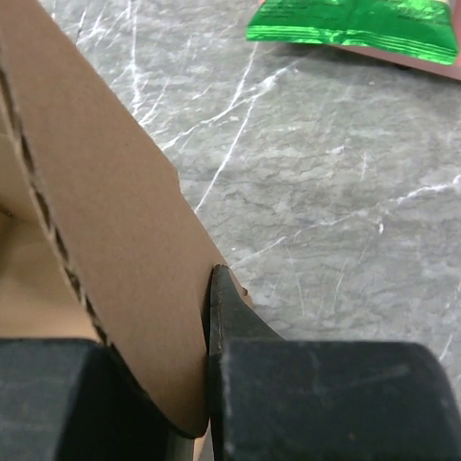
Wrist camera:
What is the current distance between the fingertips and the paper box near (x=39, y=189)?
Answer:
10.1 centimeters
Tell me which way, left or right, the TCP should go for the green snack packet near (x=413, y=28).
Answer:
Right
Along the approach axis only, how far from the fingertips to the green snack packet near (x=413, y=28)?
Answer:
22.9 centimeters
